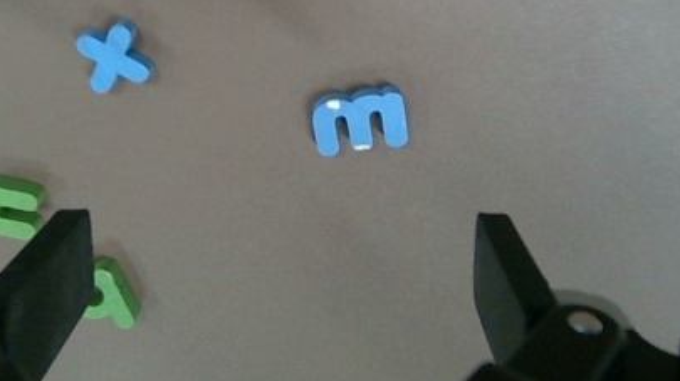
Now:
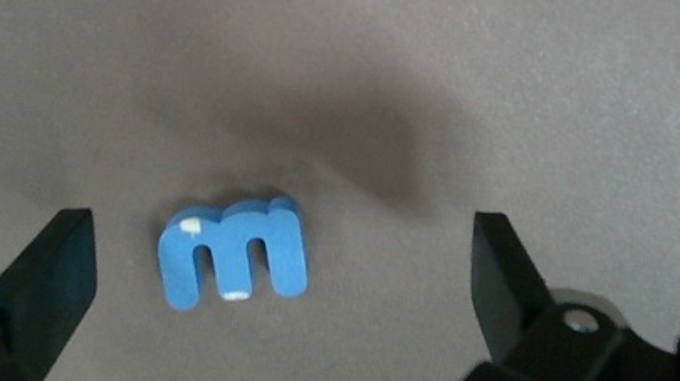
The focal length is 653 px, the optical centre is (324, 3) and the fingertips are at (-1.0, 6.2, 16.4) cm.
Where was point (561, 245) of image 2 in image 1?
[573, 113]
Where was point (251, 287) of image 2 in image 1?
[372, 142]
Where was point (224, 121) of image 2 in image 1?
[351, 38]
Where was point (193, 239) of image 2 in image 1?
[335, 112]
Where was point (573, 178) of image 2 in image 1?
[582, 70]
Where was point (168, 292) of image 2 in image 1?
[319, 147]
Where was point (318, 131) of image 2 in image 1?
[412, 43]
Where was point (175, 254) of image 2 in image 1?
[323, 122]
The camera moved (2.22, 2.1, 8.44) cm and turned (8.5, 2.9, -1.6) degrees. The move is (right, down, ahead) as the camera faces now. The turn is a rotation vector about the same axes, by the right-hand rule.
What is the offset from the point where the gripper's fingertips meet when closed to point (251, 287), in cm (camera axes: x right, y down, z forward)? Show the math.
Same point in image 1: (372, 142)
Lens distortion: small
Corrected for the turn = (372, 142) rotated by (-8.5, -2.9, 1.6) degrees = (335, 248)
Parallax in x = 335 - 251 = 84 px
Pixels from centre = 335 - 324 = 11 px
Depth = (focal length × move right - pixels from centre × move ahead) / parallax = (653 × 2.22 - 11 × 8.44) / 84 = (1449.66 - 92.84) / 84 = 1356.82 / 84 = 16.2 cm
Right of the camera = (x - centre x) × depth / focal length = (251 - 324) × 16.2 / 653 = -1.8 cm
Down from the camera = (y - centre y) × depth / focal length = (287 - 3) × 16.2 / 653 = 7.0 cm
Offset = (right, down, depth) - fingertips = (-1.8, 7.0, 16.2) - (-1.0, 6.2, 16.4) = (-0.8, 0.8, -0.2) cm
Between the fingers? yes
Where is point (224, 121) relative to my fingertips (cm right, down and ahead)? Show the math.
Same point in image 1: (351, 38)
Lens distortion: small
Corrected for the turn = (351, 38) rotated by (-8.5, -2.9, 1.6) degrees = (316, 137)
Parallax in x = 316 - 224 = 92 px
Pixels from centre = 316 - 324 = -8 px
Depth = (focal length × move right - pixels from centre × move ahead) / parallax = (653 × 2.22 - (-8) × 8.44) / 92 = (1449.66 - (-67.52)) / 92 = 1517.18 / 92 = 16.5 cm
Right of the camera = (x - centre x) × depth / focal length = (224 - 324) × 16.5 / 653 = -2.5 cm
Down from the camera = (y - centre y) × depth / focal length = (121 - 3) × 16.5 / 653 = 3.0 cm
Offset = (right, down, depth) - fingertips = (-2.5, 3.0, 16.5) - (-1.0, 6.2, 16.4) = (-1.5, -3.2, 0.1) cm
Between the fingers? no
